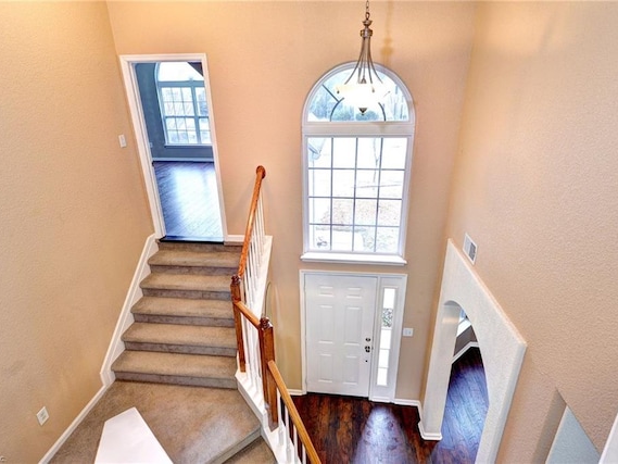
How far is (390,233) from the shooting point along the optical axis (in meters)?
4.31

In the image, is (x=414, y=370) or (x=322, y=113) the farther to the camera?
(x=414, y=370)

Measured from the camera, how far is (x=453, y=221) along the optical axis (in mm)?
3758

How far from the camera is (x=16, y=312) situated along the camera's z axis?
259 centimetres

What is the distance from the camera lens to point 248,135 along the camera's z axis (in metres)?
3.90

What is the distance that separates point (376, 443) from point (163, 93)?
824cm

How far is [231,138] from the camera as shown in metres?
3.93

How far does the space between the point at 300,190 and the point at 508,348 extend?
2584 millimetres

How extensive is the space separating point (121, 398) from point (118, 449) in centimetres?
107

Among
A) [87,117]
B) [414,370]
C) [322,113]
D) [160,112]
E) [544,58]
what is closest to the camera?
[544,58]

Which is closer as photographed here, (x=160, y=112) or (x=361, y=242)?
(x=361, y=242)

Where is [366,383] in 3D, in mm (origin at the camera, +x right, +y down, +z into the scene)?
(833, 2177, 5049)

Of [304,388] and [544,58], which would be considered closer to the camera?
[544,58]

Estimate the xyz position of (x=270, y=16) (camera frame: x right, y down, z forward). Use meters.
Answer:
(-0.37, -2.09, 3.42)

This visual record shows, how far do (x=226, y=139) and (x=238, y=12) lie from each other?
1.24 m

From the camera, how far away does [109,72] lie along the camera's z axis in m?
3.55

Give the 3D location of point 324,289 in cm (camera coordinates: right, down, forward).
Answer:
(20, 75, 460)

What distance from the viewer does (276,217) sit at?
13.9ft

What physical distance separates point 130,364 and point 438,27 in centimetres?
448

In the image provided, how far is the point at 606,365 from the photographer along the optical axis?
1.55m

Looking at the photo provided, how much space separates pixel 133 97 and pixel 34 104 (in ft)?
4.01

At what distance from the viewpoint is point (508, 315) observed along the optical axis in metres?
2.45

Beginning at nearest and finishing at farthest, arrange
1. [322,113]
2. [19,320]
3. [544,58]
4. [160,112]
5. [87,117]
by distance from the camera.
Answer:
[544,58] < [19,320] < [87,117] < [322,113] < [160,112]
